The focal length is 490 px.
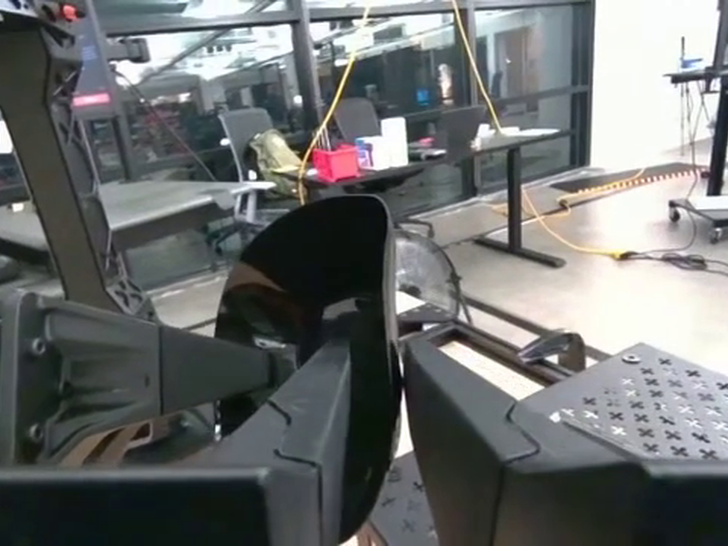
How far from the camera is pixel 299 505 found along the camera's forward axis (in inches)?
1.92

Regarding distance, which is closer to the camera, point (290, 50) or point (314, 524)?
point (314, 524)

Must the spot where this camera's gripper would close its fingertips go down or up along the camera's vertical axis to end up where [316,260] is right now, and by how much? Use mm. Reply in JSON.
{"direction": "up", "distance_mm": 23}

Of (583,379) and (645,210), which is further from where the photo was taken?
(645,210)

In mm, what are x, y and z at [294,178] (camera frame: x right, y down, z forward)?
(-387, -527, 2716)

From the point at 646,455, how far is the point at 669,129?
16.746 feet

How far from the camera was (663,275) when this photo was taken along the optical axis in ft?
8.975

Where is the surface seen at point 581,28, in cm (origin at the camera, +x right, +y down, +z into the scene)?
(200.3, -226.6, 462.8)

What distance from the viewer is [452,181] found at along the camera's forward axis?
4211 millimetres

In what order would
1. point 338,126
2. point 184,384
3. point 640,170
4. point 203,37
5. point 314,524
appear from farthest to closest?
point 640,170 → point 203,37 → point 338,126 → point 184,384 → point 314,524

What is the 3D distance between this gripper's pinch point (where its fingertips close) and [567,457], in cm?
5.4

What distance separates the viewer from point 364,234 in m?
0.149

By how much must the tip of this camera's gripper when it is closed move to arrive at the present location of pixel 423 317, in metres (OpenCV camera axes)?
(0.074, 0.041, 0.545)

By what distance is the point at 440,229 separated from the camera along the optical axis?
12.546 ft

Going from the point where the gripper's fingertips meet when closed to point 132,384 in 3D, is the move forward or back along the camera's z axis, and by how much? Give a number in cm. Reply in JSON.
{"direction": "forward", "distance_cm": 4.2}

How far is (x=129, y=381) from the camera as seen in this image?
0.151 metres

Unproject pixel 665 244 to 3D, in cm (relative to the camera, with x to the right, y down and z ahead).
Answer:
(183.2, -17.1, 309.0)

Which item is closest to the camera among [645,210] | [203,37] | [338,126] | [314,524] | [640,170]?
[314,524]

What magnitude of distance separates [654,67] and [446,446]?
5.297m

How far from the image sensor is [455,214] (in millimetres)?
4172

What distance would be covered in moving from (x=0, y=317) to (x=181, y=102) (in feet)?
11.608

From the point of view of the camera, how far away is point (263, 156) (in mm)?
3074

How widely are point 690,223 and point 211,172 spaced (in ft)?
10.789

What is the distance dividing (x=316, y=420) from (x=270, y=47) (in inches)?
149.97

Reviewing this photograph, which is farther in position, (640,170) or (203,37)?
(640,170)

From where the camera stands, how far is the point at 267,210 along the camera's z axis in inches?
124.52

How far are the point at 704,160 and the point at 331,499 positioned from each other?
510.1 cm
